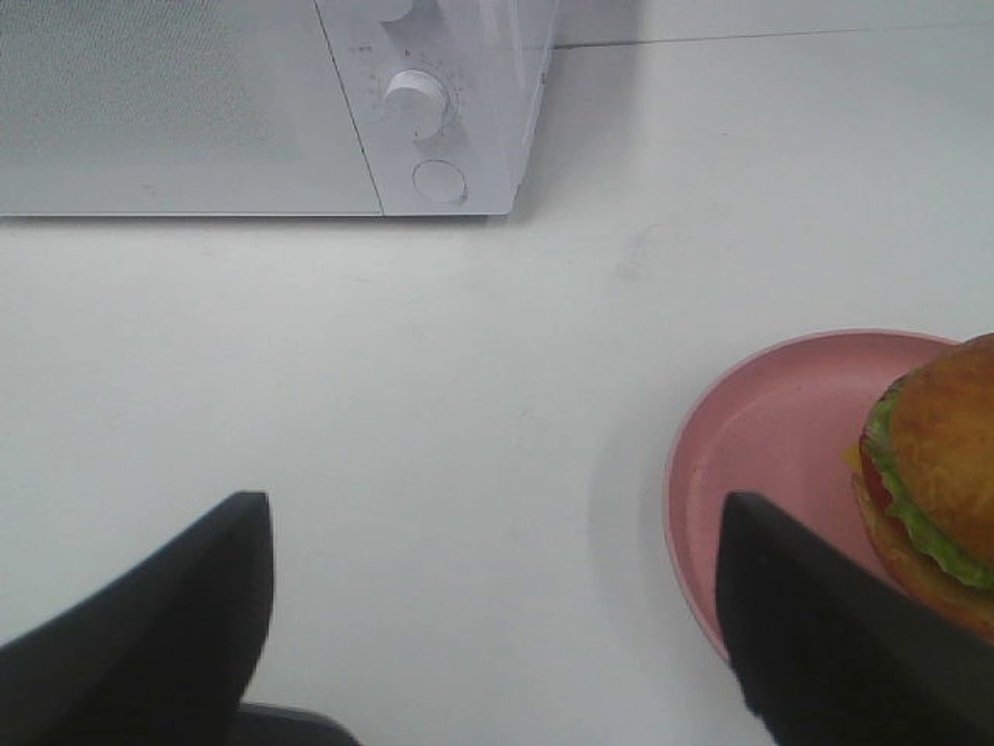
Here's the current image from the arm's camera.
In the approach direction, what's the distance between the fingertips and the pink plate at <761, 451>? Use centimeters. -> To be level with the pink plate at <761, 451>, the gripper must still advance 25 centimeters.
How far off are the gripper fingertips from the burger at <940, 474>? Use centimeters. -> The distance from the fingertips to the burger at <940, 474> is 24 centimeters.
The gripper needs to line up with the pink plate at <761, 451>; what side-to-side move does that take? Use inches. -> Centering the tool tip on the pink plate at <761, 451> calls for a sideways translation of 5 inches to the right.
